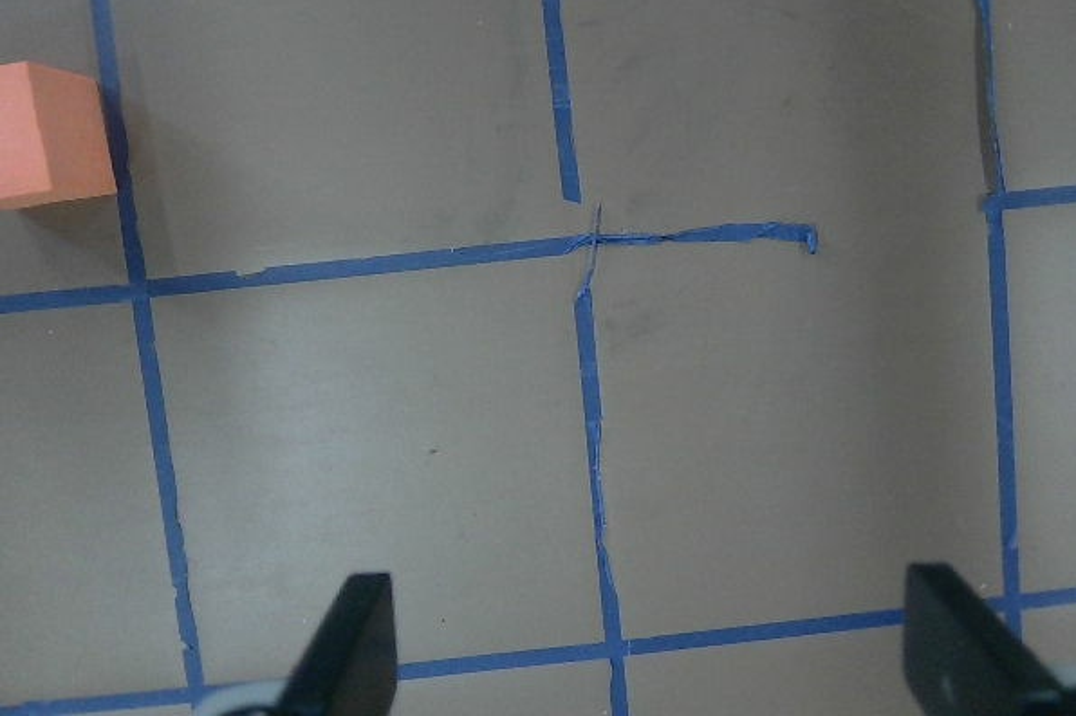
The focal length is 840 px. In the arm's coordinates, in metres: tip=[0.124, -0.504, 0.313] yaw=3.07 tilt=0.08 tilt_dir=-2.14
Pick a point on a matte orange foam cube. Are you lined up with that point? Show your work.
Matte orange foam cube: pixel (55, 143)
Spot straight below the gripper: (586, 370)
Error right in the image ≈ -0.257 m
Error up in the image ≈ 0.126 m
Image right, in the arm's axes = (cos(yaw), sin(yaw)) = (cos(3.07), sin(3.07)) = (-0.997, 0.072)
Image up, in the arm's axes = (-sin(yaw), cos(yaw)) = (-0.072, -0.997)
Move = error right * image right + error up * image up = -0.257 * (-0.997, 0.072) + 0.126 * (-0.072, -0.997) = (0.247, -0.144) m
New position = tip + move = (0.124, -0.504) + (0.247, -0.144) = (0.371, -0.648) m
Distance to move = sqrt(0.247^2 + (-0.144)^2) = 0.286 m
Lined up (within 0.02 m)? 0.286 >= 0.02, so no
